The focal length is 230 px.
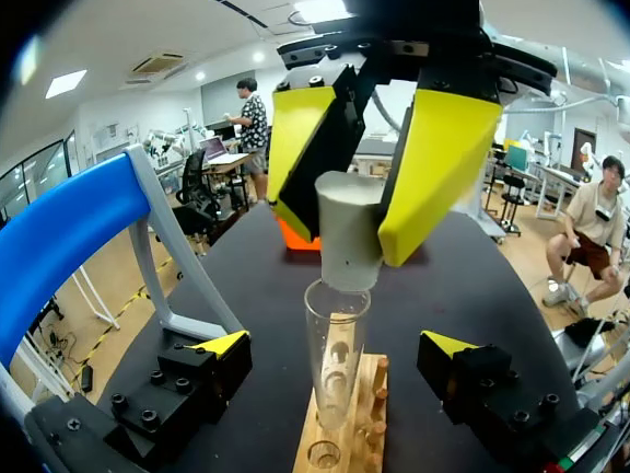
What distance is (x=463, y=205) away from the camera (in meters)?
2.33

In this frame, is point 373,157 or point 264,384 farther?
point 373,157

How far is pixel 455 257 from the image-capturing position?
41.8 centimetres

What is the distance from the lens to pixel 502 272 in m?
0.36

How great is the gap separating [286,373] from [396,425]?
0.14 metres

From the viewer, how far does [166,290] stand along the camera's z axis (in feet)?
5.17

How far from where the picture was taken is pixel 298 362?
0.842 ft

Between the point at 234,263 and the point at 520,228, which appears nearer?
the point at 234,263

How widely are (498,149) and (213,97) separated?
6616 millimetres

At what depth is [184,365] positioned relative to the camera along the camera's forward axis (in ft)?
0.21

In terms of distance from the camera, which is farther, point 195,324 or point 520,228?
point 520,228

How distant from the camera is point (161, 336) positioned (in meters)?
0.29

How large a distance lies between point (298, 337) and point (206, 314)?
162mm

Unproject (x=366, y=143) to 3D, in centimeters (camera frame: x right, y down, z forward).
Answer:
(51.1, -94.4, 218.2)

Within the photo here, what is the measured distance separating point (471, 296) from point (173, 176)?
218.62 inches

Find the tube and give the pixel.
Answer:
[338, 306]

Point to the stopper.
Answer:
[349,233]

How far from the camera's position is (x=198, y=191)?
1.53m

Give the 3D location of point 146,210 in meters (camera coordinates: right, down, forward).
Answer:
(-0.166, -0.028, 0.183)
